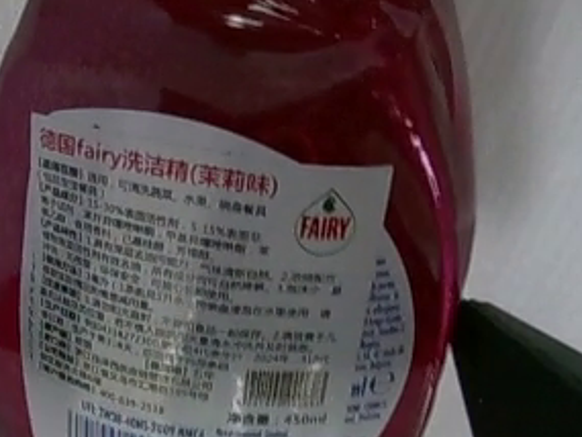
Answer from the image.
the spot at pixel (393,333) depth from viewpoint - 5.4 in
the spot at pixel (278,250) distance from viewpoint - 4.9 in
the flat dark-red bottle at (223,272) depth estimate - 5.0 in
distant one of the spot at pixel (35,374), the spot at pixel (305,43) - the spot at pixel (35,374)
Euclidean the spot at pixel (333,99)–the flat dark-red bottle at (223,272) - 1.3 in
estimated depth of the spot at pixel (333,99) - 4.5 in
